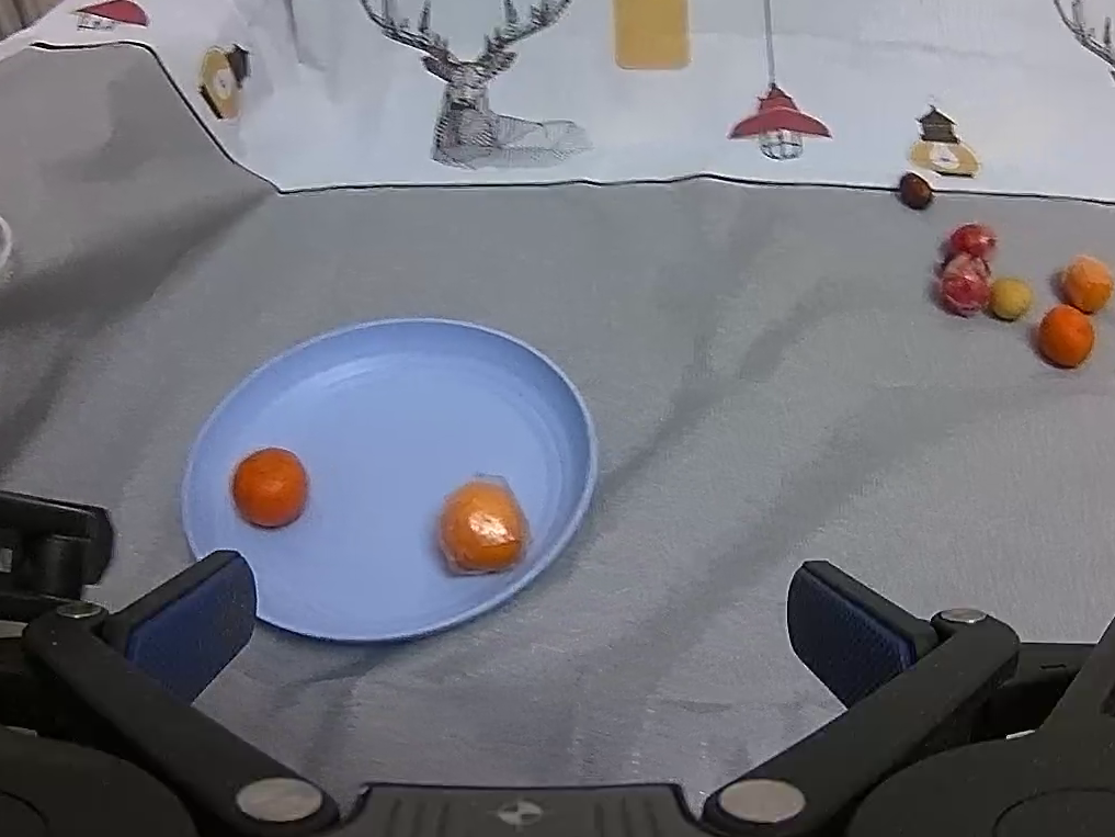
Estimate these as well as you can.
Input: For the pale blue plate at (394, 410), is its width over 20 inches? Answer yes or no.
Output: No.
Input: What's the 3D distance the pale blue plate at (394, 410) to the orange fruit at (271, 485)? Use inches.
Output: 3.4 inches.
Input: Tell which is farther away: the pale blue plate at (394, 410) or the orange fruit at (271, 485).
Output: The pale blue plate.
